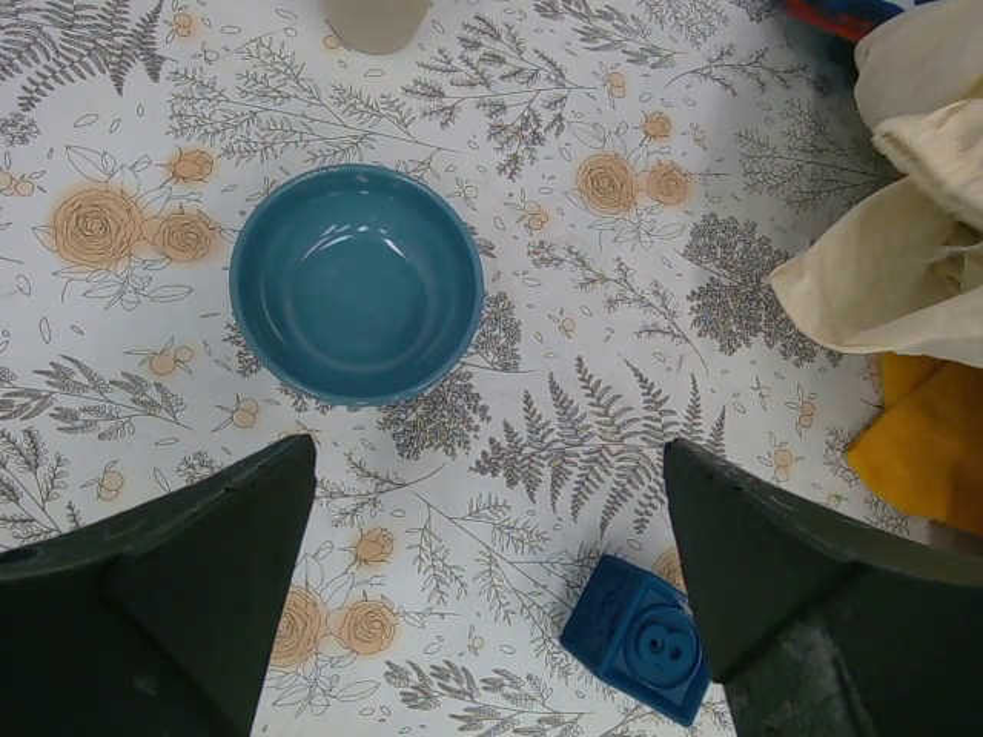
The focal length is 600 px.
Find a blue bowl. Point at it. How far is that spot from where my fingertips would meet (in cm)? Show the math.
Where the fingertips would meet: at (486, 451), depth ≈ 14.9 cm
Blue bowl: at (358, 284), depth ≈ 31.2 cm
Forward = object depth - fingertip depth = 31.2 - 14.9 = 16.3 cm
Right of the fingertips ≈ -6.9 cm
Down from the fingertips ≈ -6.6 cm
Total distance = √(forward² + right² + down²) = √(16.3² + (-6.9)² + (-6.6)²) = 18.9 cm
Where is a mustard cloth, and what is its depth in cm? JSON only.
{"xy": [930, 446], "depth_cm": 36.6}
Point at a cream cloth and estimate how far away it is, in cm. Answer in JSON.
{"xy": [906, 231], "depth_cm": 29.4}
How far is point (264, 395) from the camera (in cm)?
30.4
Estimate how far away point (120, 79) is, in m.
0.311
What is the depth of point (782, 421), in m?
0.365
